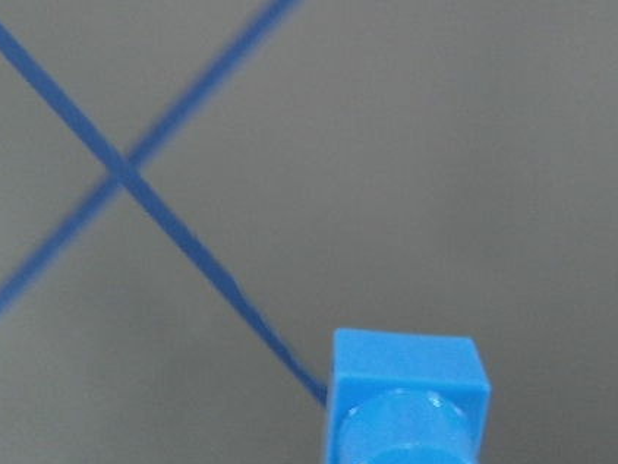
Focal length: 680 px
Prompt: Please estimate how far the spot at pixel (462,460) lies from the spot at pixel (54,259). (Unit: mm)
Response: It's about 256 millimetres.

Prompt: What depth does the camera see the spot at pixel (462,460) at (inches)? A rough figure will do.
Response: About 6 inches.

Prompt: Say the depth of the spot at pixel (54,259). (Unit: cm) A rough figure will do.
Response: Around 34 centimetres.

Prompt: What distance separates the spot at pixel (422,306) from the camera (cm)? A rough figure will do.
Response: The camera is 32 centimetres from the spot at pixel (422,306).

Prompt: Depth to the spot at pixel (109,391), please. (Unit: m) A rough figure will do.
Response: Approximately 0.34 metres.

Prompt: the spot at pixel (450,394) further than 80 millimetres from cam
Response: yes

